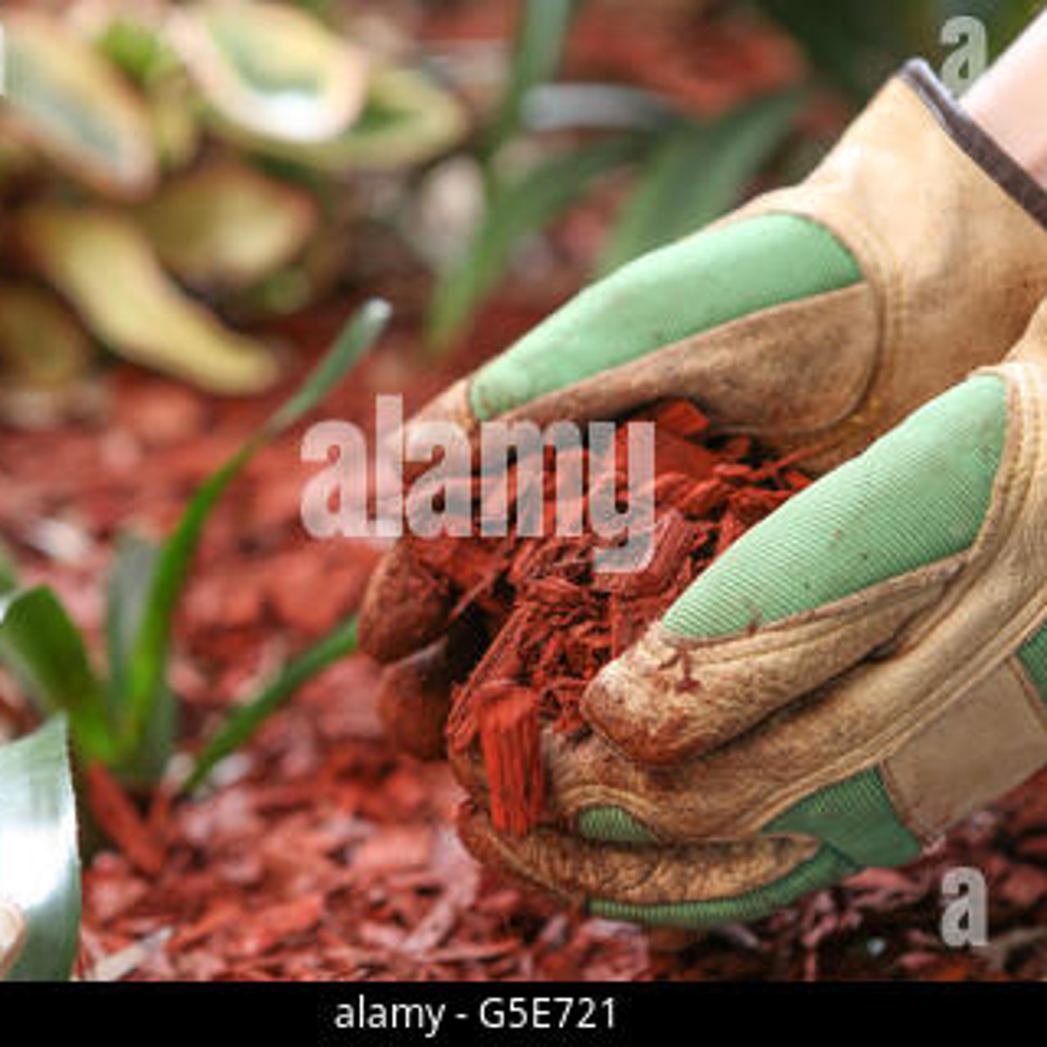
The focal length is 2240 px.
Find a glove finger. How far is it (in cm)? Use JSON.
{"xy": [813, 587], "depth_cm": 52.1}
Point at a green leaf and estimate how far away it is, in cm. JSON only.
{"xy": [211, 495], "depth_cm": 66.6}
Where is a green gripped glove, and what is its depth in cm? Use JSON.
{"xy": [786, 312], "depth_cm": 59.1}
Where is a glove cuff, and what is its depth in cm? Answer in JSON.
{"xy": [999, 161], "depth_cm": 59.3}
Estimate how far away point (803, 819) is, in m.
0.550
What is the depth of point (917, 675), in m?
0.533
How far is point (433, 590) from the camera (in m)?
0.579
